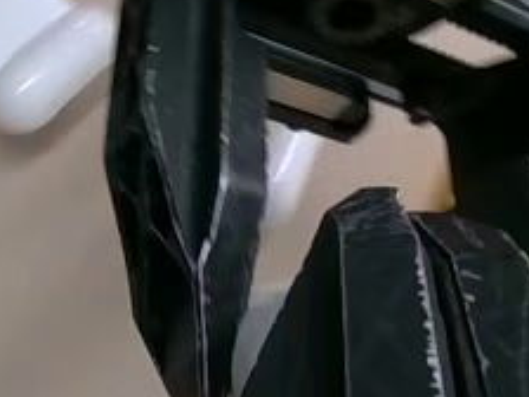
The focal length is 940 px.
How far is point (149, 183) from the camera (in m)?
0.123
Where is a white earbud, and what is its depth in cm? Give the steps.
Position in the image: (72, 53)
Opposite edges: (26, 42), (75, 96)
Size in the image = √((75 - 26)² + (96 - 42)²) = 73 px
Actual size ≈ 2.3 cm
Depth = focal length × actual size / size in the image = 940 × 2.3 / 73 = 29.6 cm
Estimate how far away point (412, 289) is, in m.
0.072
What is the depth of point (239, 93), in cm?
13.0
